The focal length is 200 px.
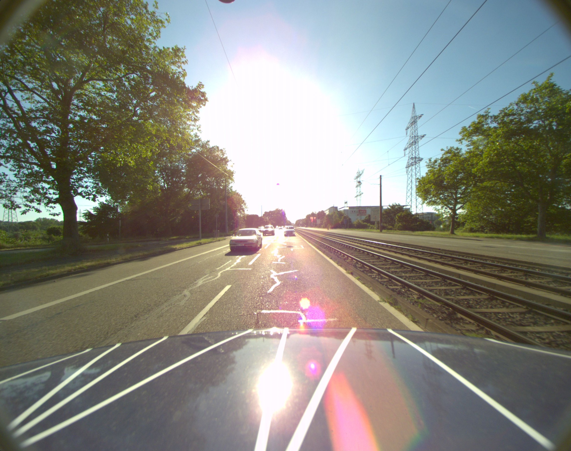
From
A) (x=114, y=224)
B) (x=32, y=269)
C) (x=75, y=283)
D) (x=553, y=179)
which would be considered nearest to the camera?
(x=75, y=283)

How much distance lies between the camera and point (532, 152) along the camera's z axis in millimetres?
16169

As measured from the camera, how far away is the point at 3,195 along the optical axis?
11985 mm

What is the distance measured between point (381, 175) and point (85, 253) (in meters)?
45.3

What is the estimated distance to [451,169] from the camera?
84.8ft

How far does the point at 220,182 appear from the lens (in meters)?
32.1

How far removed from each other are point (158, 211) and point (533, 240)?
154ft

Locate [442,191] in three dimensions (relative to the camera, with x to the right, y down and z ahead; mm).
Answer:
(19561, -4568, 25249)

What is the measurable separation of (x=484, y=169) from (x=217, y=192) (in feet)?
114

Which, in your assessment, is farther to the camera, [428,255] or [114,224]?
[114,224]

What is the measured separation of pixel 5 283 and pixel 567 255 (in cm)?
2335

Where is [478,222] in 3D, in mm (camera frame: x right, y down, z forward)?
(37172, -922, 38822)

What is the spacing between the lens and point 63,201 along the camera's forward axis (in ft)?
34.9

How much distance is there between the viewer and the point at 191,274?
7199 millimetres

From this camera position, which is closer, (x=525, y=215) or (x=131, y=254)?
(x=131, y=254)

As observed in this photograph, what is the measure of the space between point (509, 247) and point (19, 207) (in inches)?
1235

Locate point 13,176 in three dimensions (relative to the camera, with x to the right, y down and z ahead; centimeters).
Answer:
(-1751, -328, 1285)

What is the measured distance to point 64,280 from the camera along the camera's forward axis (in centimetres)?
683

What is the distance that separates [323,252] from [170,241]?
20825 mm

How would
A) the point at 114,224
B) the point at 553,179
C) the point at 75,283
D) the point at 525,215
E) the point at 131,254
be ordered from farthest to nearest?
the point at 114,224 → the point at 525,215 → the point at 553,179 → the point at 131,254 → the point at 75,283

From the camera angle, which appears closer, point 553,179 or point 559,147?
point 559,147

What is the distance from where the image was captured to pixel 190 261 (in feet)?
32.6

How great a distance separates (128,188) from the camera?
40.3 ft
